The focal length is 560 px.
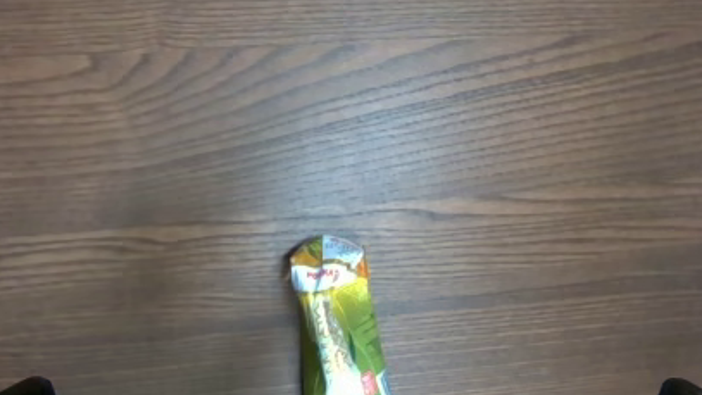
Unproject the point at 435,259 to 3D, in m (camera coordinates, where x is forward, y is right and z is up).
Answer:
(0.416, 0.063, -0.046)

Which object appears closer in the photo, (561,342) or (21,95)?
(21,95)

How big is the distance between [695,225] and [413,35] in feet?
0.895

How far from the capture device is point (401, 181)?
415 mm

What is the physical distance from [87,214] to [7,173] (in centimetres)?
5.9

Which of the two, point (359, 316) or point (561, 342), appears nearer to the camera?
point (359, 316)

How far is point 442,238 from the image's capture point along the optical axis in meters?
0.417

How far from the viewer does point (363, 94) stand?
41.5cm

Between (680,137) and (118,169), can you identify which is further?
(680,137)

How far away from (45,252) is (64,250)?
12 millimetres

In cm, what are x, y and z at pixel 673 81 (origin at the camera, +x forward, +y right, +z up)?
(45.3, 26.0, 9.3)

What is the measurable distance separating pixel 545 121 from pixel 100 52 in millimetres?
330

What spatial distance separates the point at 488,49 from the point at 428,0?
59 mm

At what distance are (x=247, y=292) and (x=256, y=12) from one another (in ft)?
0.658

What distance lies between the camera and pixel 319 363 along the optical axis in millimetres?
358

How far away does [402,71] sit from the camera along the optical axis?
1.379 ft

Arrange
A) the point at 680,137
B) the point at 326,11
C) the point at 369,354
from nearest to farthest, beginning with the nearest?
the point at 369,354 < the point at 326,11 < the point at 680,137

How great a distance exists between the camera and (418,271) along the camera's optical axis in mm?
413

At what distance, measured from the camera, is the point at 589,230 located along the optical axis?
43.5 centimetres

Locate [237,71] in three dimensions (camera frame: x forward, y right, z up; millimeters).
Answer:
(402, -81, 90)

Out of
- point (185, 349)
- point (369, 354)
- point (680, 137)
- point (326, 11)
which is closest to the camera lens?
point (369, 354)

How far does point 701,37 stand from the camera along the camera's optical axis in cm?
45.9

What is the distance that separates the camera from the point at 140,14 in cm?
39.5
